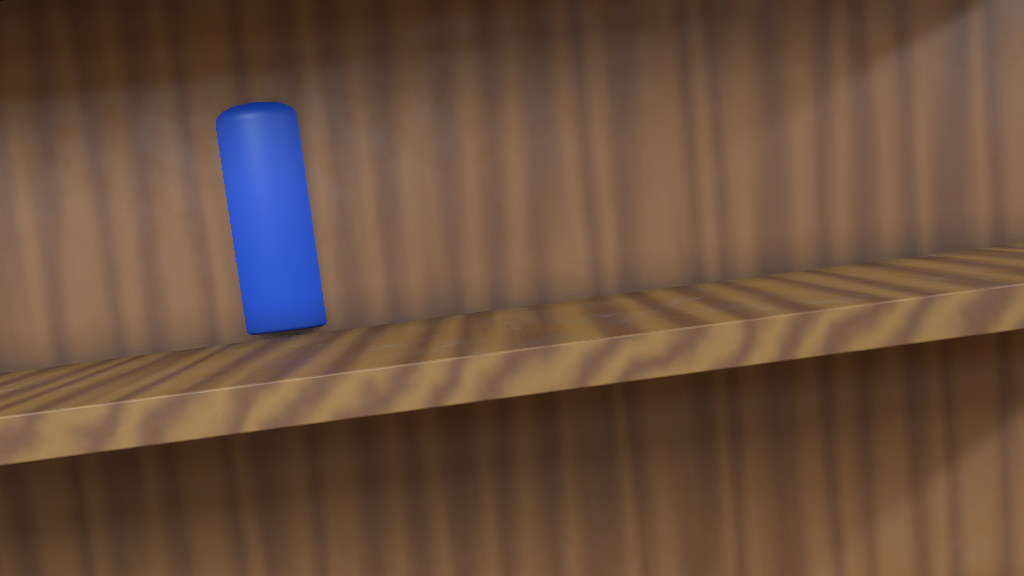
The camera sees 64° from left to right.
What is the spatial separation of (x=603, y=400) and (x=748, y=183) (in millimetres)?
276

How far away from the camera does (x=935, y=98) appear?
34.24 inches

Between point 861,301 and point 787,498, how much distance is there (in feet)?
1.171

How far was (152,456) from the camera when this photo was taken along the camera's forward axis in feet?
2.792

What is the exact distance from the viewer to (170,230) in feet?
2.735

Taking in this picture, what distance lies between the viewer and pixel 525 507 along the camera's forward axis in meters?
0.879

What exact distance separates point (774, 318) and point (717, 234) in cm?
27.9

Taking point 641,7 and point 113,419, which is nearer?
point 113,419

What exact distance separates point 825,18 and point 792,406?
0.411m

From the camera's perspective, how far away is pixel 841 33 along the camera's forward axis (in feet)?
2.816

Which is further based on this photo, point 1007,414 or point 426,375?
point 1007,414

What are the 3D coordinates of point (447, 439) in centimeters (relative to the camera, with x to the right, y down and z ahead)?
(-6.8, 16.0, 86.8)

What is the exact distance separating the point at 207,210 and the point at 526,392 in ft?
1.406

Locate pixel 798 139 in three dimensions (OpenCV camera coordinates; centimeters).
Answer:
(30.2, -15.6, 86.5)

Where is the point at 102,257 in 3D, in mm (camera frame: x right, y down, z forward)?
(-415, -31, 832)

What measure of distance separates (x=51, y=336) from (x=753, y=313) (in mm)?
686

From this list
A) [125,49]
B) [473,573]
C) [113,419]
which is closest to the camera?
[113,419]

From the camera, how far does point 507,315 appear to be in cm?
79.9

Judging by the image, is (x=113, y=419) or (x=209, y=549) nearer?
(x=113, y=419)

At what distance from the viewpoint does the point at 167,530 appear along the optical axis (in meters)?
0.858

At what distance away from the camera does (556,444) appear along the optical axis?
87.6cm

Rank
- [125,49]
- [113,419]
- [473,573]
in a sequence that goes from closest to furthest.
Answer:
[113,419] → [125,49] → [473,573]

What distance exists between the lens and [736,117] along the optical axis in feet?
2.818
